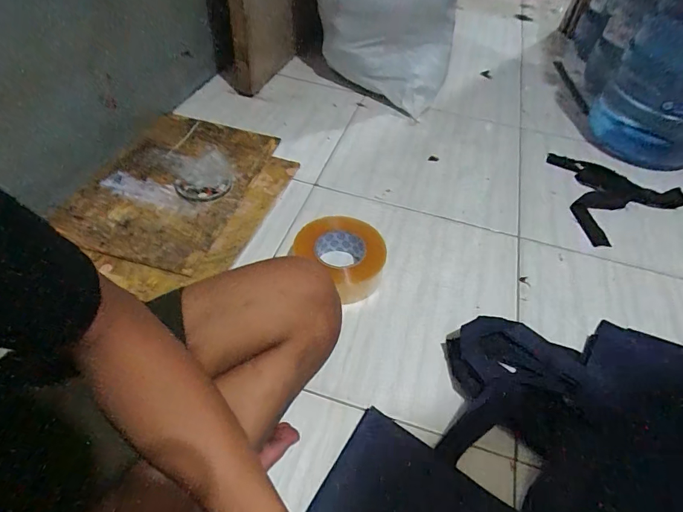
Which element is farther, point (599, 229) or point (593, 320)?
point (599, 229)

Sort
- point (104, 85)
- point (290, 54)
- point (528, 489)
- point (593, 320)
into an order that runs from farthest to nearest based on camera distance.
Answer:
point (290, 54), point (104, 85), point (593, 320), point (528, 489)

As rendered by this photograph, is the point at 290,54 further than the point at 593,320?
Yes

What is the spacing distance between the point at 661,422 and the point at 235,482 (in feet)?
1.791

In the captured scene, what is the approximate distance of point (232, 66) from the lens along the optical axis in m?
1.002

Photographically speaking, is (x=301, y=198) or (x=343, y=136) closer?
(x=301, y=198)

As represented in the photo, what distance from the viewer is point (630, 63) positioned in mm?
914

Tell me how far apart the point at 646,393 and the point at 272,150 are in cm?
76.7

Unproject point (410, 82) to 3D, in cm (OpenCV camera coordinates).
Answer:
(17.8, -44.6, 104.2)

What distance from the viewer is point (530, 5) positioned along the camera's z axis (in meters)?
1.714

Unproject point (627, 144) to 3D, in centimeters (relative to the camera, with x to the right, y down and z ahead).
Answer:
(69.3, -27.1, 98.6)

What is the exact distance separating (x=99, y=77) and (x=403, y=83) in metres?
0.712

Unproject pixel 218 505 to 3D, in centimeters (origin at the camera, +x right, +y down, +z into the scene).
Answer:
(-9.3, 18.9, 30.7)

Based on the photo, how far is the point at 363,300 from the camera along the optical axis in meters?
0.626

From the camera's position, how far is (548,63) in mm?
1362

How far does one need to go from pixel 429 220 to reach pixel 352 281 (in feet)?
0.831

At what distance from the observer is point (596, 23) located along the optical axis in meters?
1.264

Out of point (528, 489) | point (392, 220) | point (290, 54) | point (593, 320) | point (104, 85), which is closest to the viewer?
point (528, 489)

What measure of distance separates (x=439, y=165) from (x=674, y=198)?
18.87 inches

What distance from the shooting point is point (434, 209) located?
2.674ft

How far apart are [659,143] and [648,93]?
0.120 m

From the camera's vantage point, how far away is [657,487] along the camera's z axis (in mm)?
478

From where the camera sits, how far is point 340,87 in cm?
109.3
